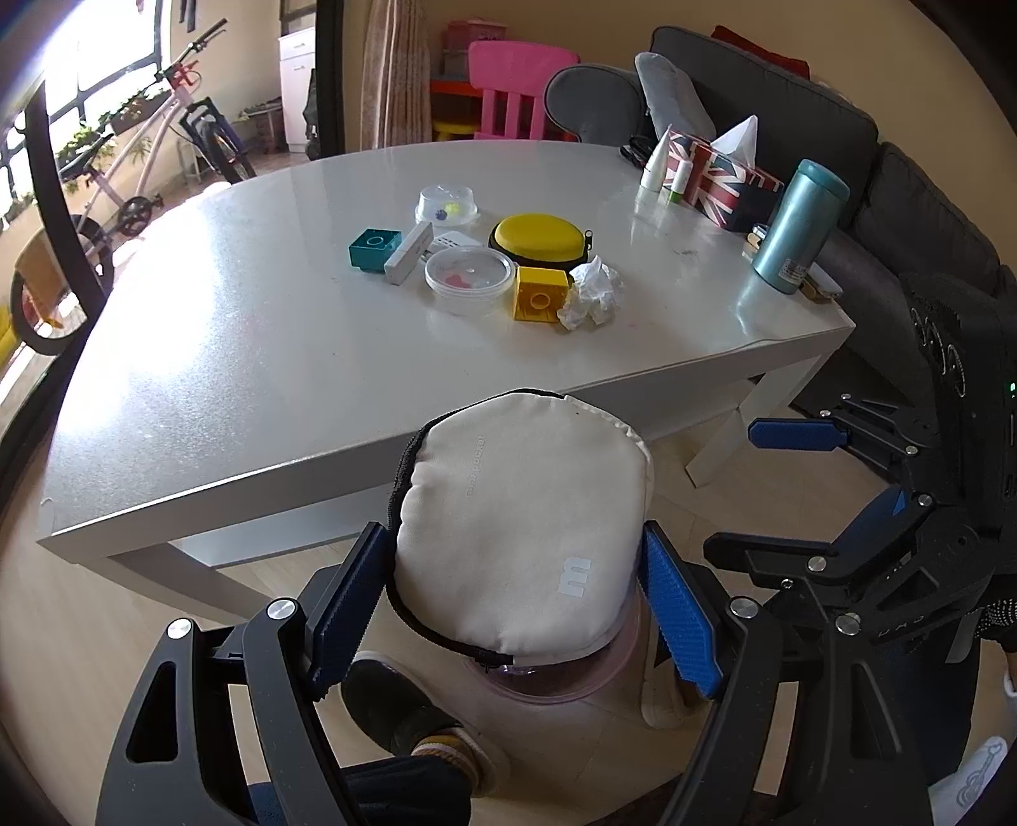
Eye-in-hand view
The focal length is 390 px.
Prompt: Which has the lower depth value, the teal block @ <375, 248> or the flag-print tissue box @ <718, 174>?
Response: The teal block.

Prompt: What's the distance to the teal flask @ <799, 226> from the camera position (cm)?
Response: 29.0 cm.

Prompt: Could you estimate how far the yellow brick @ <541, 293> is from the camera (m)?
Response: 0.239 m.

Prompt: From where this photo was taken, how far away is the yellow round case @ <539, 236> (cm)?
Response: 27.3 cm.

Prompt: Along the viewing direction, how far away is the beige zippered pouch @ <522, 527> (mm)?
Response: 109 mm.

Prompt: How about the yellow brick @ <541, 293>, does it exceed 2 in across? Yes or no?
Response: No.

